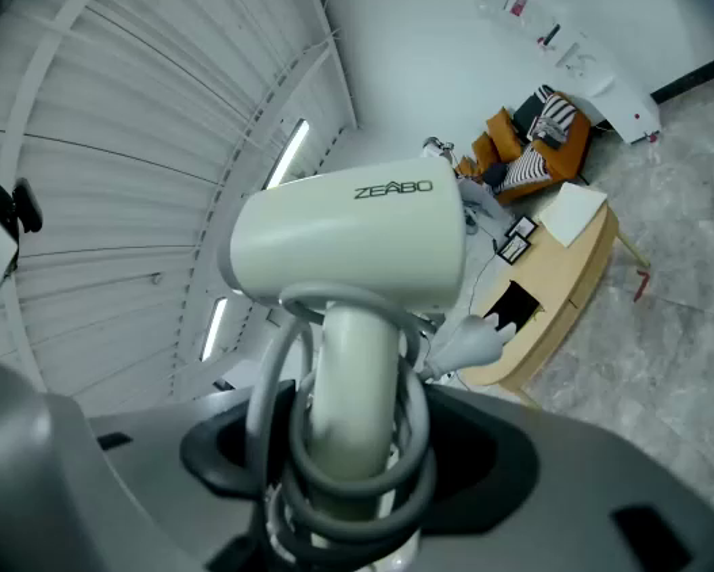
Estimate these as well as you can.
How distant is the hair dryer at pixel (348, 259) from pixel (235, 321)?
427 centimeters.
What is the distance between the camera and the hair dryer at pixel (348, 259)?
8 centimeters.
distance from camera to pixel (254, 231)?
9 centimeters.
